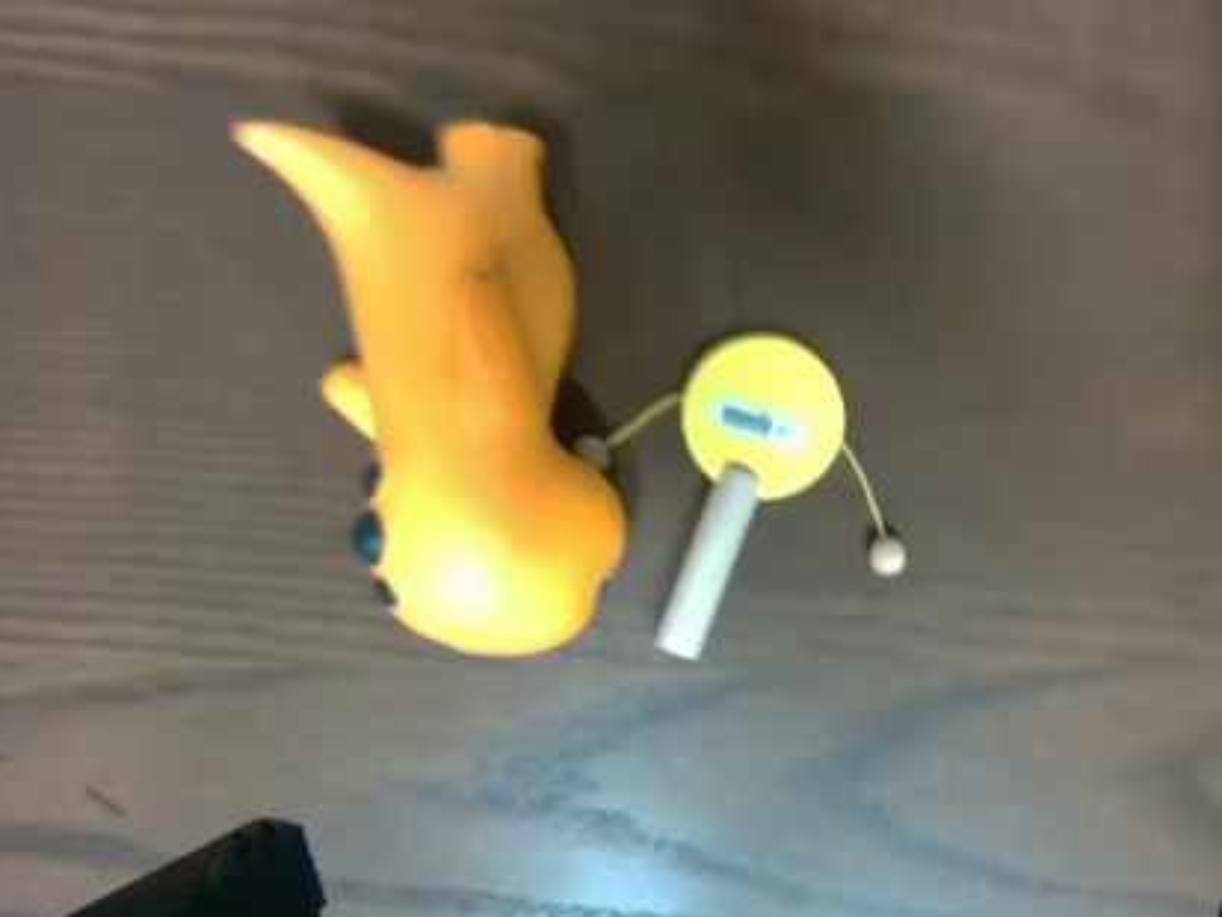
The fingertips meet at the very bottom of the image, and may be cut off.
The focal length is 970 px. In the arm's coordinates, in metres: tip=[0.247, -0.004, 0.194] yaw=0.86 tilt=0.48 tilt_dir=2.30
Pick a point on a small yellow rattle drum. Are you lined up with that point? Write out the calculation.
Small yellow rattle drum: at (755, 430)
Going straight down, the gripper lands at: (707, 655)
Error right in the picture ≈ 0.014 m
Error up in the picture ≈ 0.070 m
Picture right, in the arm's axes = (cos(yaw), sin(yaw)) = (cos(0.86), sin(0.86)) = (0.652, 0.758)
Picture up, in the arm's axes = (-sin(yaw), cos(yaw)) = (-0.758, 0.652)
Move = error right * picture right + error up * picture up = 0.014 * (0.652, 0.758) + 0.070 * (-0.758, 0.652) = (-0.044, 0.056) m
Target = tip + move = (0.247, -0.004) + (-0.044, 0.056) = (0.203, 0.052) m
Distance to move = sqrt((-0.044)^2 + 0.056^2) = 0.071 m
Lined up (within 0.02 m)? 0.071 >= 0.02, so no
